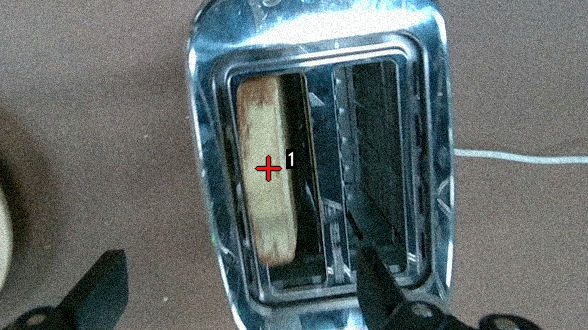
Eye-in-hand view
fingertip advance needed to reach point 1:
70 mm
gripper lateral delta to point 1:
right: 12 mm
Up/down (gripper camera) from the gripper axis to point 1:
up
